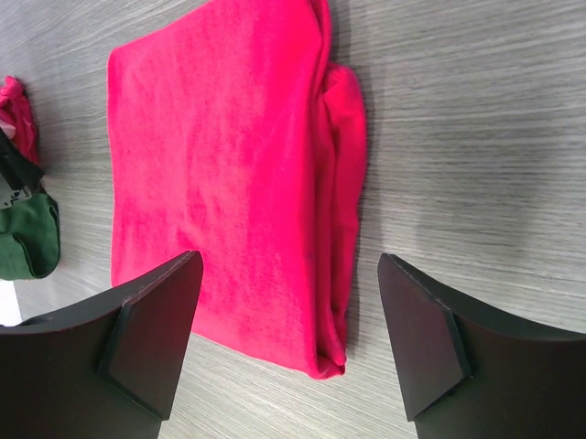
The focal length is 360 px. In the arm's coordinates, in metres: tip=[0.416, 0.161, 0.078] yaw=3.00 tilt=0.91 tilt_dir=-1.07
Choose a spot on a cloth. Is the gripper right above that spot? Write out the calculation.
Cloth: pixel (236, 125)
Spot straight below the gripper: (347, 239)
Gap right in the image ≈ -0.065 m
Gap up in the image ≈ 0.059 m
Image right, in the arm's axes = (cos(yaw), sin(yaw)) = (cos(3.00), sin(3.00)) = (-0.990, 0.141)
Image up, in the arm's axes = (-sin(yaw), cos(yaw)) = (-0.141, -0.990)
Move = gap right * image right + gap up * image up = -0.065 * (-0.990, 0.141) + 0.059 * (-0.141, -0.990) = (0.056, -0.068) m
New position = tip + move = (0.416, 0.161) + (0.056, -0.068) = (0.472, 0.093) m
Distance to move = sqrt(0.056^2 + (-0.068)^2) = 0.088 m
Lined up (within 0.02 m)? 0.088 >= 0.02, so no
